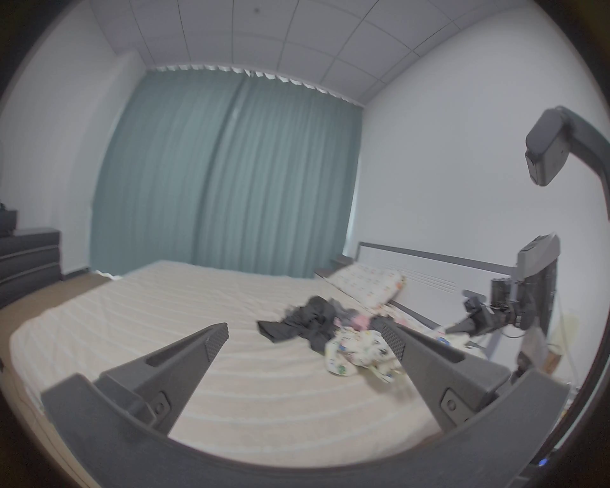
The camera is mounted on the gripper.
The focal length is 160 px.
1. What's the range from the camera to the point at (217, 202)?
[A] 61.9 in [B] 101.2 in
A
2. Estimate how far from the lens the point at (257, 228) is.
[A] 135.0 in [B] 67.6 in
B
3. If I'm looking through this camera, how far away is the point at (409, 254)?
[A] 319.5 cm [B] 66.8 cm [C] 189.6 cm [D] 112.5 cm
D
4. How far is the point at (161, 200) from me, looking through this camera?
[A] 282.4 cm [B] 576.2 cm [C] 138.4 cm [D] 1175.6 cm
C
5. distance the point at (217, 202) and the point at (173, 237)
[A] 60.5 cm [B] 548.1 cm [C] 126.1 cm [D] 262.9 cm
A
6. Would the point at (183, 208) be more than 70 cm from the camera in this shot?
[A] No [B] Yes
B
